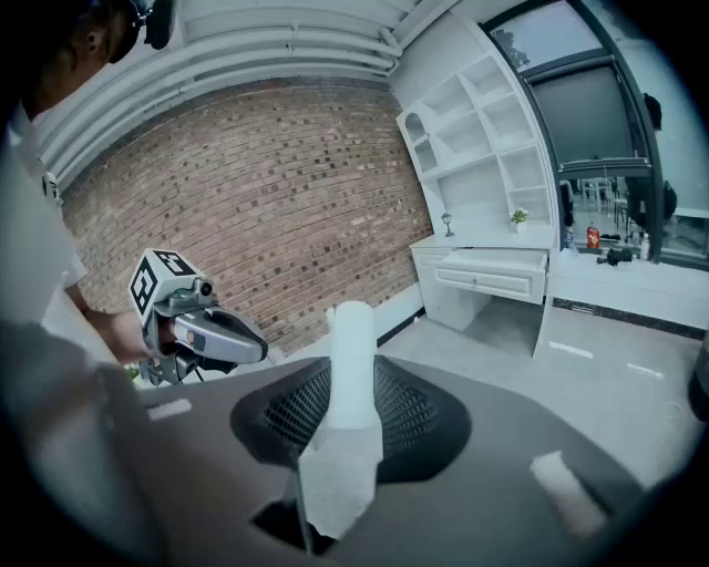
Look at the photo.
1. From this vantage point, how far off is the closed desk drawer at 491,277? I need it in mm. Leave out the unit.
632
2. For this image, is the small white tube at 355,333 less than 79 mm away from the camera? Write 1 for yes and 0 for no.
0
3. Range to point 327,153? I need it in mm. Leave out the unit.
1098
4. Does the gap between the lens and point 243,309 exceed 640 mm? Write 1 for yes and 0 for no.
1
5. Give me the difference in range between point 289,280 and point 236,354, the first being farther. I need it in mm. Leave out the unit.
979
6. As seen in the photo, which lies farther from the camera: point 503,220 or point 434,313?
point 434,313
